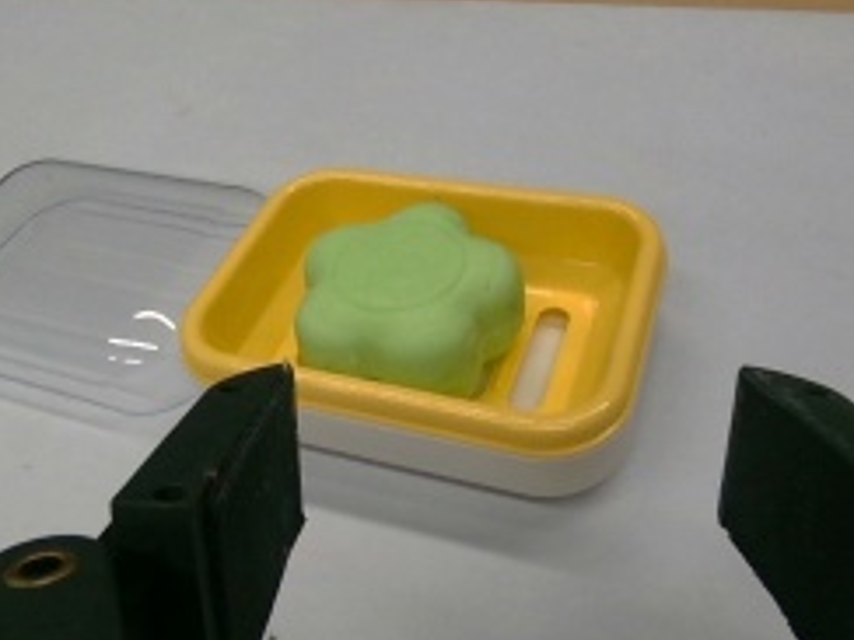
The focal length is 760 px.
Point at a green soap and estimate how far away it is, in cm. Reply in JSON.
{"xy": [407, 316], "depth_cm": 19.7}
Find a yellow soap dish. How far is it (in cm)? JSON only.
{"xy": [526, 438], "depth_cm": 18.4}
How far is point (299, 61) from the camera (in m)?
0.383
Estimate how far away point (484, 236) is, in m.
0.249
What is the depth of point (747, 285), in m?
0.252
